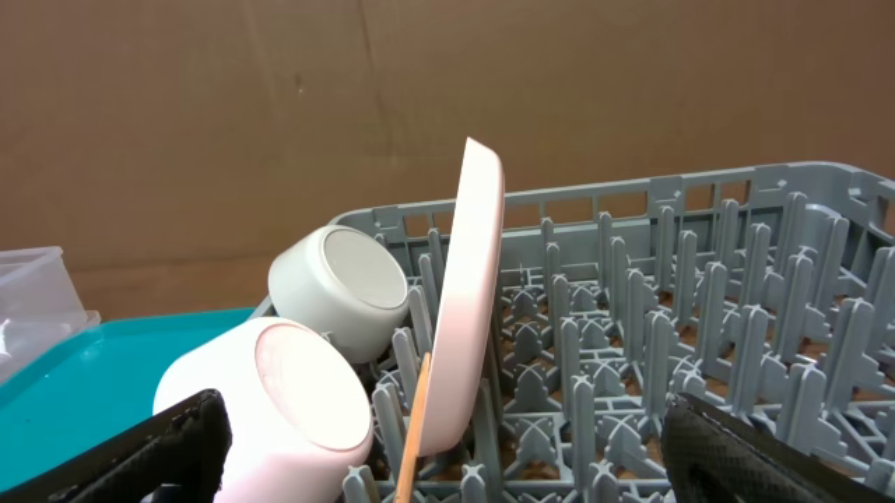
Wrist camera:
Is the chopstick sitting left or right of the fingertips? Left.
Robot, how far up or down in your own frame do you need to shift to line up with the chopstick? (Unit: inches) Down by 4.2 inches.
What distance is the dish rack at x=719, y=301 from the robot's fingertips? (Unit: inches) 11.8 inches.
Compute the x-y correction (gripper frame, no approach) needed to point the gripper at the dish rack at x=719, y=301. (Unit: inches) Right by 7.7 inches, down by 3.7 inches.
